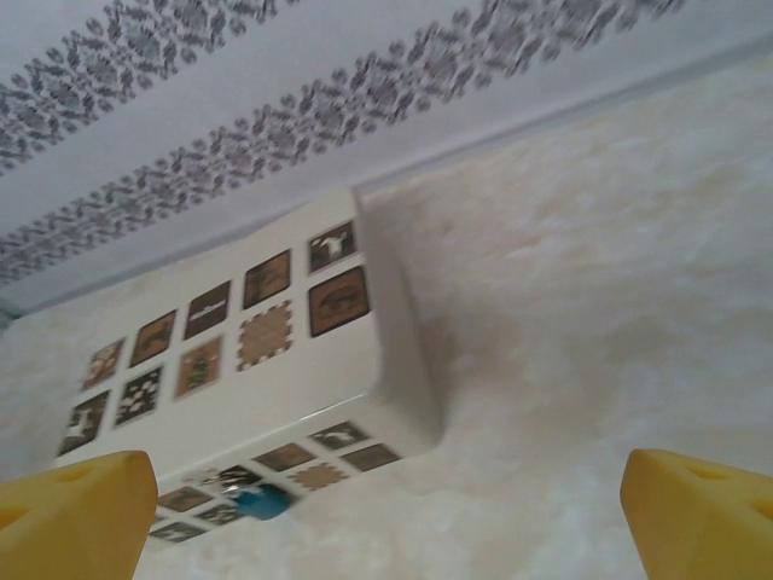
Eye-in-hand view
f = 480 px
Is the padlock at x=259, y=503 closer to the right or left edge of the photo? -> left
Stitching this image onto the right end of a panorama, would the padlock at x=259, y=503 sit nearer the stitch line than the far edge? -> yes
